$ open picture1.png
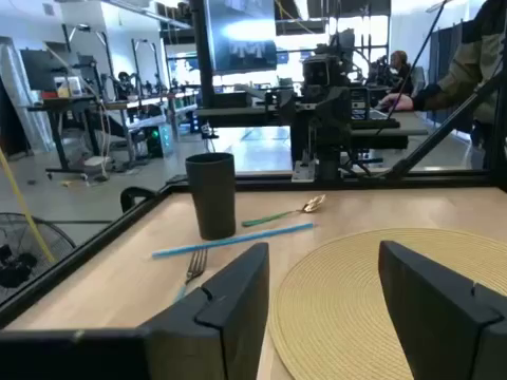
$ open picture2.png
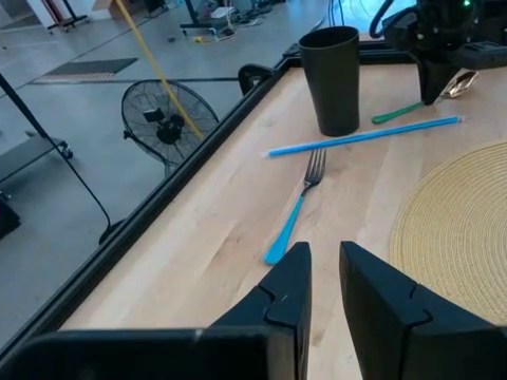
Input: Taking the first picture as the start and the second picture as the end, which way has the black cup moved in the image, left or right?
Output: Right.
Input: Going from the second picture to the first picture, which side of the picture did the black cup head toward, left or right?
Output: Left.
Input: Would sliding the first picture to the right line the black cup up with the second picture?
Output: Yes.
